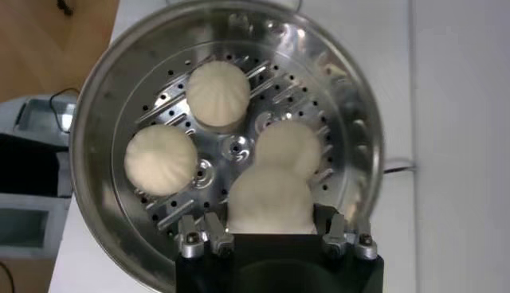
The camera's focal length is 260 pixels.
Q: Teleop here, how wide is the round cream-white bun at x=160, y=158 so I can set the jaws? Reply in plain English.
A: Close to 0.072 meters.
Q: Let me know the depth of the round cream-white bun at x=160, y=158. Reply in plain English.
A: I'd estimate 0.258 meters.
